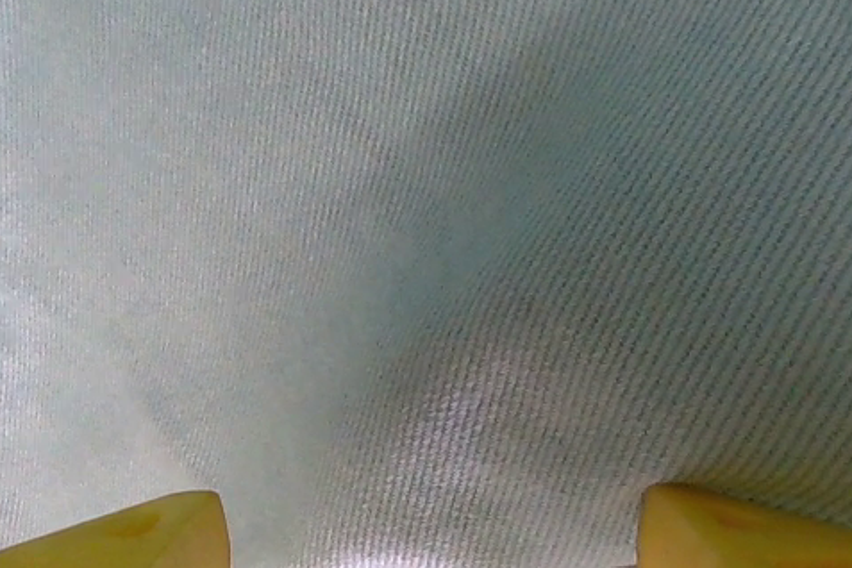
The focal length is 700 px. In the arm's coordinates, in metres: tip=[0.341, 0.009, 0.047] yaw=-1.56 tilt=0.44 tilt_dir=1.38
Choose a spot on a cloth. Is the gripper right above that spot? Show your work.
Cloth: pixel (426, 193)
Where the gripper would land: (465, 472)
Offset right in the image ~ -0.014 m
Offset up in the image ~ 0.036 m
Image right, in the arm's axes = (cos(yaw), sin(yaw)) = (cos(-1.56), sin(-1.56)) = (0.011, -1.000)
Image up, in the arm's axes = (-sin(yaw), cos(yaw)) = (1.000, 0.011)
Move = offset right * image right + offset up * image up = -0.014 * (0.011, -1.000) + 0.036 * (1.000, 0.011) = (0.036, 0.014) m
Target = tip + move = (0.341, 0.009) + (0.036, 0.014) = (0.377, 0.023) m
Length of the move = sqrt(0.036**2 + 0.014**2) = 0.039 m
Lined up (within 0.02 m)? 0.039 >= 0.02, so no
